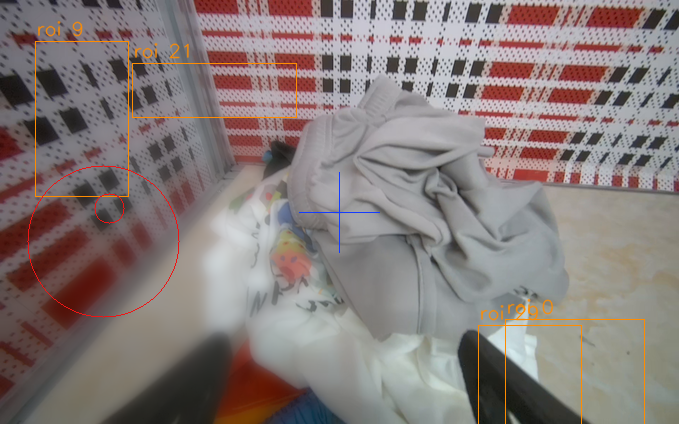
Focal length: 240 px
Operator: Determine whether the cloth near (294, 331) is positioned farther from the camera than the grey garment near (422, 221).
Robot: yes
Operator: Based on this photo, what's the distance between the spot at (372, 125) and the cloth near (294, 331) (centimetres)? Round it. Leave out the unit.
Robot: 17
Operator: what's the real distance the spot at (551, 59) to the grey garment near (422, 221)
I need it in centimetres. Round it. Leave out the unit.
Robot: 44
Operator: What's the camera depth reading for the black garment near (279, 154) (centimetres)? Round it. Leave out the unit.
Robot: 34
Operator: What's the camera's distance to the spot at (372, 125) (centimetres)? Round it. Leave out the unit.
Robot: 22
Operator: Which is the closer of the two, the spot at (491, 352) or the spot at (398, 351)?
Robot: spot at (491, 352)
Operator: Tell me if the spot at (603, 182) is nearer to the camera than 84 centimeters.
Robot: yes
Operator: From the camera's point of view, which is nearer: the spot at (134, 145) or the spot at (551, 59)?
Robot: spot at (134, 145)
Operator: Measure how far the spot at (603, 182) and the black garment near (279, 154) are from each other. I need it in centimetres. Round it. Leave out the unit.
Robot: 64
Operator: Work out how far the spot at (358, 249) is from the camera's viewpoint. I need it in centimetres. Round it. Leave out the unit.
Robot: 17
